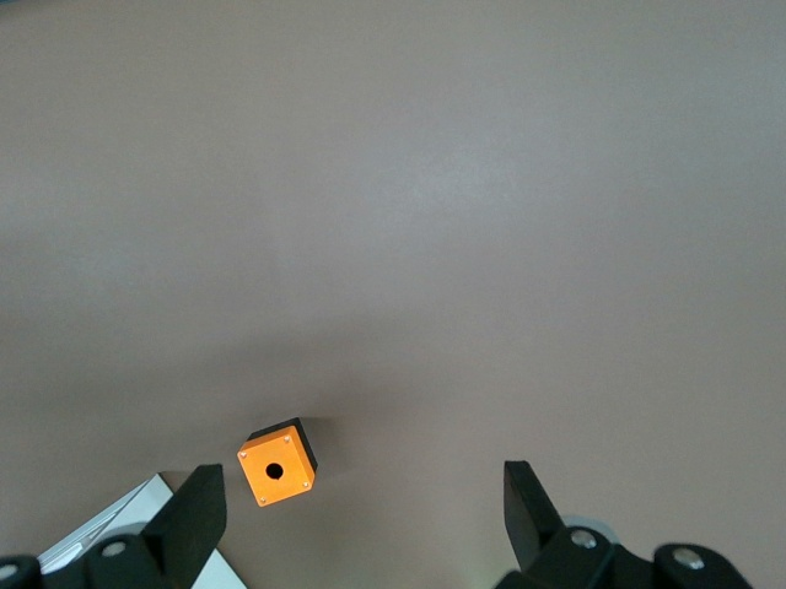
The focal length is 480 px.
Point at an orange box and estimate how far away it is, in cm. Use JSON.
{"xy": [276, 459], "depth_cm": 59.5}
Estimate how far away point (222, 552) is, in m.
0.672
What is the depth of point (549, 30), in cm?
59.6
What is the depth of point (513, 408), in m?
0.654
